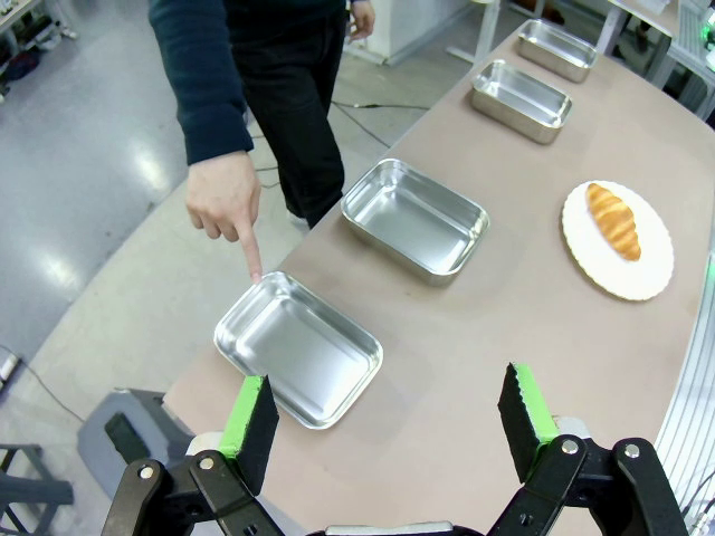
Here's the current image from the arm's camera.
What is the distance between the camera and the surface at (131, 63) in centimetres?

About 232.3 centimetres

what is distance of the plate at pixel (642, 274) to the camera
Give it in centimetres.

About 53.6 centimetres

Relative to the camera, is the container at pixel (298, 350) nearer than the surface at (86, 494)? Write 1 for yes and 0 for no.

1

What's the camera depth reading for the bread at pixel (612, 220) in centimetres?

About 55.0 centimetres

the depth at the surface at (85, 382) in centimetres?

About 139.5 centimetres

How far away does the surface at (31, 171) sit from the point where this was shot in centimetres?

About 193.8 centimetres

What's the camera's distance to the surface at (173, 57) in centimetres?

About 37.6 centimetres

Which object lies further away from the lens, the surface at (161, 261) or the surface at (646, 106)?

The surface at (161, 261)

